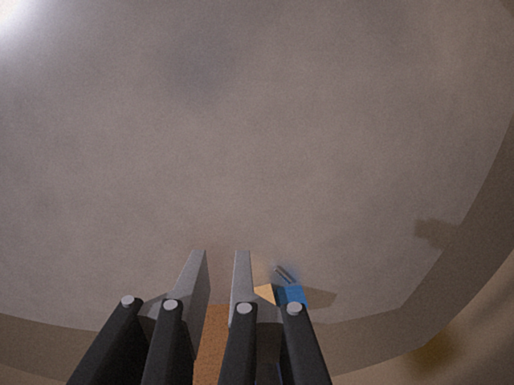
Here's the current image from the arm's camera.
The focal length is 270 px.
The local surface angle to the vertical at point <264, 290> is 0 deg.
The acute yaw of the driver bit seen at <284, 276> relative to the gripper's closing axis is 58 deg.
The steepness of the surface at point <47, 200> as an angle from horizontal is 0 deg.
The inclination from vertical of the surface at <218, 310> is 0 deg.
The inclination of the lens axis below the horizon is 54 deg.
